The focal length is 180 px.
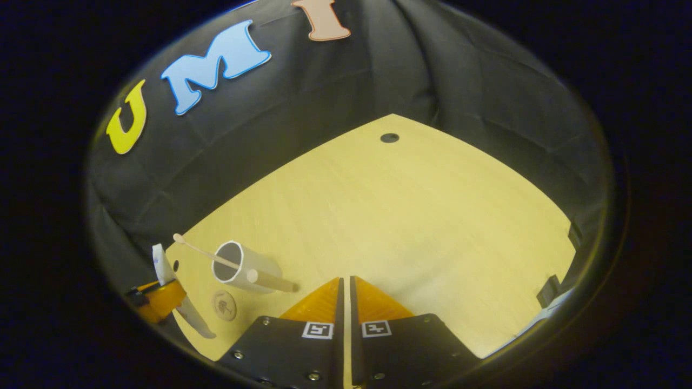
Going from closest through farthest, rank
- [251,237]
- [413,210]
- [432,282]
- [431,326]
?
[431,326] → [432,282] → [413,210] → [251,237]

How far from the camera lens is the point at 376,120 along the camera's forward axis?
1.679 feet

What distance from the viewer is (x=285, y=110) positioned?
1.385 ft

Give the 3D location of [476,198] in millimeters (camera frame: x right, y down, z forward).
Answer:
(237, -26, 249)

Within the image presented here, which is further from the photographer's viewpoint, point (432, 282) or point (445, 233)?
point (445, 233)

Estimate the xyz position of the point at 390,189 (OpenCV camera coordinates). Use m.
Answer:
(0.089, -0.046, 0.320)

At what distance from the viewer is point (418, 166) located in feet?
1.104

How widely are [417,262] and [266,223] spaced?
0.301 meters

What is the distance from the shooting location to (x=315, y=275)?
0.253 metres

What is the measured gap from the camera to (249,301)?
0.797ft

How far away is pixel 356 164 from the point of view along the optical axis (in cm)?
39.3

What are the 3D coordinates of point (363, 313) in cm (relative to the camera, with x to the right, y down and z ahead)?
(1.2, 6.7, 8.7)

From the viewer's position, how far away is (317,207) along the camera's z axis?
1.126 ft

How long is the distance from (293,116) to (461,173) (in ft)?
1.554

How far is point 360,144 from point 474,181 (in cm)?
30.1

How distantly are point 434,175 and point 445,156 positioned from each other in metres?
0.080

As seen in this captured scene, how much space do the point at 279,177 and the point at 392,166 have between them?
0.293 metres

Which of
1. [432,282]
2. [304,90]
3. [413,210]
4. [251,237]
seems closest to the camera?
[432,282]

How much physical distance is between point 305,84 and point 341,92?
126 millimetres

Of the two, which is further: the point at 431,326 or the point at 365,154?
the point at 365,154

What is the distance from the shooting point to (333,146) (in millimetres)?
473

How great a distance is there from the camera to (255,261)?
224 millimetres

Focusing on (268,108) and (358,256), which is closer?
(358,256)
